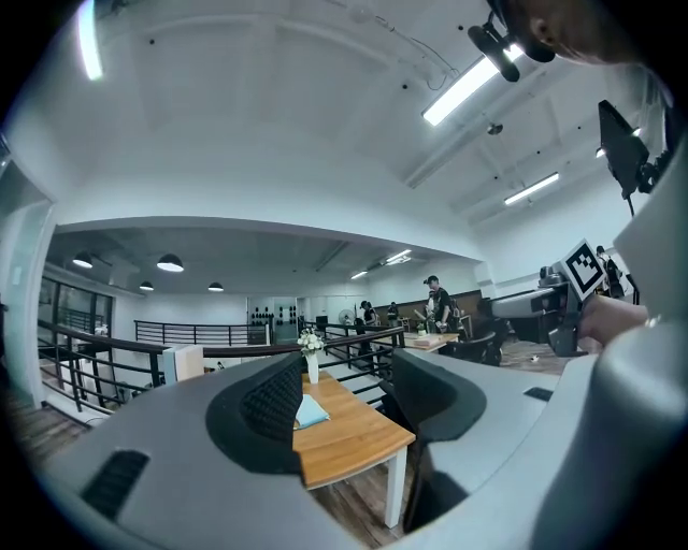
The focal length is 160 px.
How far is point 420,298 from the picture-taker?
5410 millimetres

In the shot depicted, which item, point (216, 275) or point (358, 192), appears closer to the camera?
point (358, 192)

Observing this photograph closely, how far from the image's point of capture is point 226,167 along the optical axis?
4.658ft

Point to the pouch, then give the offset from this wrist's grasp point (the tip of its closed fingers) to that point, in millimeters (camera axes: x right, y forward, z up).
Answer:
(310, 413), offset (-181, 517, -615)

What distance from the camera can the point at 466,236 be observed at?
136.40 inches

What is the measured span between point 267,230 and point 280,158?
1.045m

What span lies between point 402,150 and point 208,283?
6.744 metres

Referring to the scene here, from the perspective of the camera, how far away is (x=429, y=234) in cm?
268.3

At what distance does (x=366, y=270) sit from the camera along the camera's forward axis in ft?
21.128

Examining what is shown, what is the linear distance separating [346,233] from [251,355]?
1.604 meters

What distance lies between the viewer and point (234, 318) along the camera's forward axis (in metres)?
5.332

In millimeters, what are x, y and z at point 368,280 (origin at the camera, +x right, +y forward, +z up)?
(972, 7155, -327)

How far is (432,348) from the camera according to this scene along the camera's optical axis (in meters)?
1.756

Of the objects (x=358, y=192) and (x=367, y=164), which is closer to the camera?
(x=358, y=192)

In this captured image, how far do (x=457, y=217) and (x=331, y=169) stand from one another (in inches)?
131.57

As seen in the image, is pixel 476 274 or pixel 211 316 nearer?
pixel 476 274

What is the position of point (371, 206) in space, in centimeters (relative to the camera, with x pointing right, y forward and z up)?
(35.9, 221.3, 95.8)

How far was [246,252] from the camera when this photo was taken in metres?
4.862
